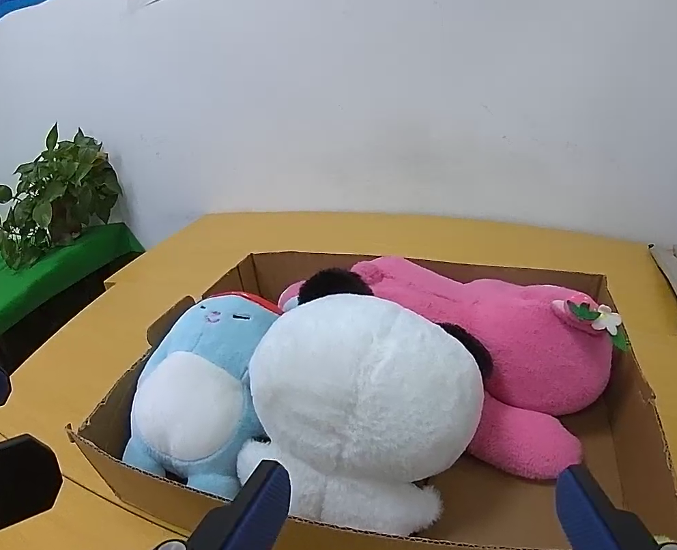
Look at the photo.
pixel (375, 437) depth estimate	0.217 m
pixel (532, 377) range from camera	0.295 m
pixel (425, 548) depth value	0.184 m
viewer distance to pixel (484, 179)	0.835 m
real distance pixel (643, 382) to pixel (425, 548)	0.221 m
